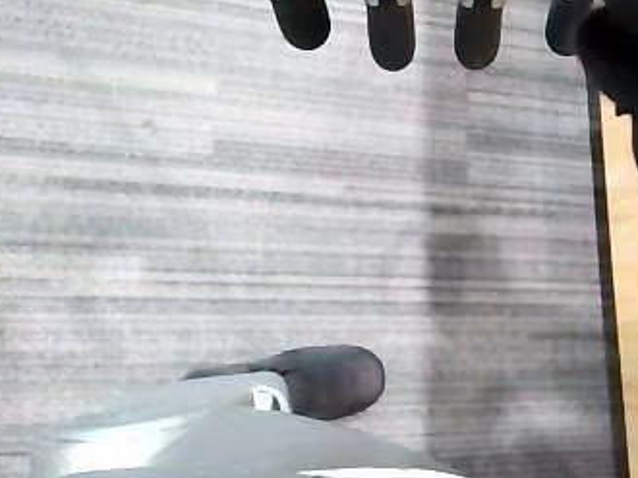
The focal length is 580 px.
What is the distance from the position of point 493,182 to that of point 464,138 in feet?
0.197

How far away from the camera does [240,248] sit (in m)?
0.594

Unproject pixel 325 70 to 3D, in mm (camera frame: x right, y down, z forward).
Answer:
(8, -183, 635)

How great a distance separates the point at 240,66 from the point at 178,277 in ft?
0.732

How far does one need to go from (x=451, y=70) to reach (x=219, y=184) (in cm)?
28.4

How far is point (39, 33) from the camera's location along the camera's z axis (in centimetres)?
62.6

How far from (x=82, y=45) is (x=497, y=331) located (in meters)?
0.503

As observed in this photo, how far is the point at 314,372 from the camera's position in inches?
21.46

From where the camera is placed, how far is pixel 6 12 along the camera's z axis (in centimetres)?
62.8

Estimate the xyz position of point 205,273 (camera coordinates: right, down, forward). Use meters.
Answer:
(-0.102, 0.031, 0.588)

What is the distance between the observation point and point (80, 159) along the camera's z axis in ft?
1.985

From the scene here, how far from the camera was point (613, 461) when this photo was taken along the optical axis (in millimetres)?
565

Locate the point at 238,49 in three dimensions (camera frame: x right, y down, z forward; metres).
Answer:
(-0.082, -0.200, 0.633)

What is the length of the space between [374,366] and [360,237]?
0.427ft

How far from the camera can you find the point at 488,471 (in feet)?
1.848

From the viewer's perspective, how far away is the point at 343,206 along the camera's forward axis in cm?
60.7

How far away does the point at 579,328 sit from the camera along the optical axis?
23.26 inches

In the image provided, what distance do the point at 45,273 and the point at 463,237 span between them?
389mm
